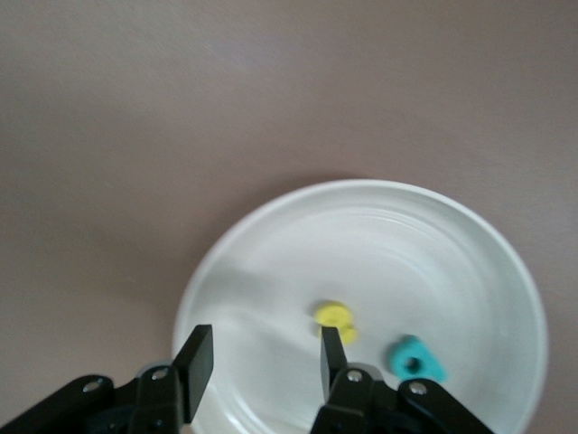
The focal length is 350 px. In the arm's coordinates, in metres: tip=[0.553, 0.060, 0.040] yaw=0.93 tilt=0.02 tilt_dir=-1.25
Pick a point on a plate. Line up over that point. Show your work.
Plate: at (418, 267)
Spot straight below the gripper: (272, 312)
Gap right in the picture: about 0.083 m
Gap up in the picture: about 0.026 m
Picture right, in the arm's axes = (cos(yaw), sin(yaw)) = (cos(0.93), sin(0.93)) = (0.598, 0.802)
Picture up, in the arm's axes = (-sin(yaw), cos(yaw)) = (-0.802, 0.598)
Move = gap right * picture right + gap up * picture up = 0.083 * (0.598, 0.802) + 0.026 * (-0.802, 0.598) = (0.029, 0.082) m
Goal = tip + move = (0.553, 0.060) + (0.029, 0.082) = (0.582, 0.142) m
Distance to move = sqrt(0.029^2 + 0.082^2) = 0.087 m
Lined up to begin with (within 0.02 m)? 0.087 >= 0.02, so no
